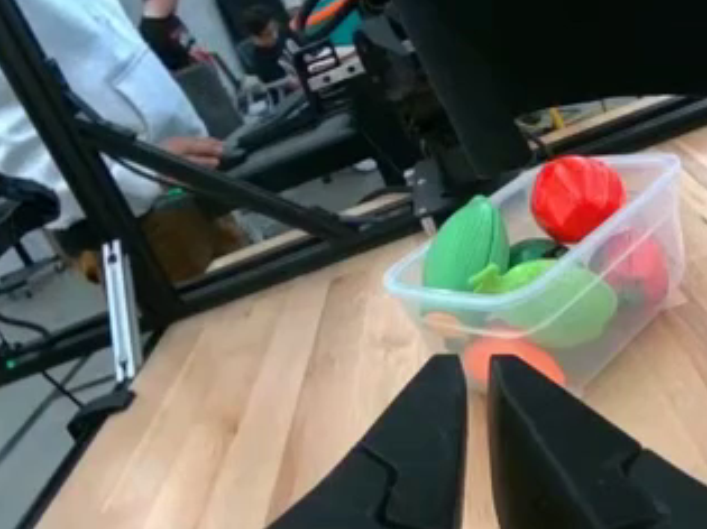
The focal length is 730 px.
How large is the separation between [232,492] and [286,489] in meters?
0.038

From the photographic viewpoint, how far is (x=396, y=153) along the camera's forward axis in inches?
43.94

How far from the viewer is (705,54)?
10.47 inches

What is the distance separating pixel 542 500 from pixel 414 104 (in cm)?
66.5

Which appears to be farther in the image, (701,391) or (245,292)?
(245,292)

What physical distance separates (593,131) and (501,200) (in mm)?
342

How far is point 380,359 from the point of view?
1.742 ft

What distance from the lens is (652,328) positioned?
0.422 metres

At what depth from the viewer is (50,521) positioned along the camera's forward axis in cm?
53.1

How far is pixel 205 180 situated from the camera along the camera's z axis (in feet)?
2.554

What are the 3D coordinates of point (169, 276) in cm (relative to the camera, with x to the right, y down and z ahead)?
(-20.8, 1.4, 84.2)

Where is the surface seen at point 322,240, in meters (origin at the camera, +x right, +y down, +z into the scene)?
(-0.033, -0.026, 0.812)

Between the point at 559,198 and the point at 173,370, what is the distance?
0.421 m

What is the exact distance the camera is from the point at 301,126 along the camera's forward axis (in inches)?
50.12

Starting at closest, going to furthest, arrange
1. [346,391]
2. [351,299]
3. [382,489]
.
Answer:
1. [382,489]
2. [346,391]
3. [351,299]

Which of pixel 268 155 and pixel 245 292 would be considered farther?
pixel 268 155

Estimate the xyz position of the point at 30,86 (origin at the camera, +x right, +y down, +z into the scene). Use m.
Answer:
(-0.320, -0.178, 0.740)

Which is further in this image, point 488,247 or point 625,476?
point 488,247

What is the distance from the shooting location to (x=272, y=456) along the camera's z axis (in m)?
0.470

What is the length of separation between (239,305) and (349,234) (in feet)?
0.467

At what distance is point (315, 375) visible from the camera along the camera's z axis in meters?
0.556

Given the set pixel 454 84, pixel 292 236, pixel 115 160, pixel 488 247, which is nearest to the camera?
pixel 454 84

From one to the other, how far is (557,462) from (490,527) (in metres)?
0.282
